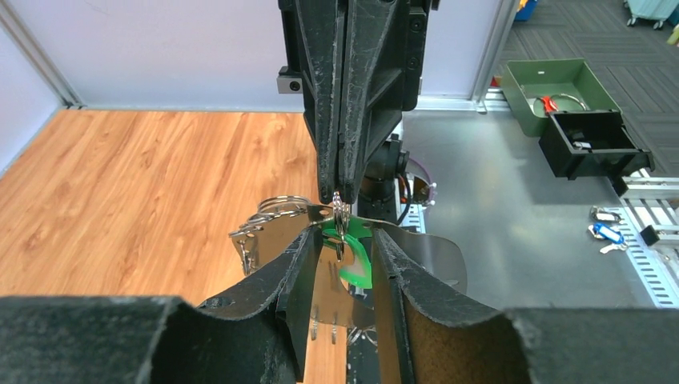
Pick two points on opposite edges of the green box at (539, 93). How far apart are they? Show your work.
True size ≈ 21.1 cm
Opposite edges: (509, 104), (594, 75)
Apparent size = √((594 − 509)² + (104 − 75)²) = 90 px
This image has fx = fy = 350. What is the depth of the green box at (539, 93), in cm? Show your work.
Distance from the camera = focal length × true size / apparent size = 350 × 21.1 / 90 = 82.1 cm
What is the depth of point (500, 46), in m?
0.724
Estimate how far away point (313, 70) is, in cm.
13.2
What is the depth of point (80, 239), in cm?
59.7
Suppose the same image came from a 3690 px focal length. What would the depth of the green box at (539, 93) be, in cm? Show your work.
Distance from the camera = focal length × true size / apparent size = 3690 × 21.1 / 90 = 865.1 cm
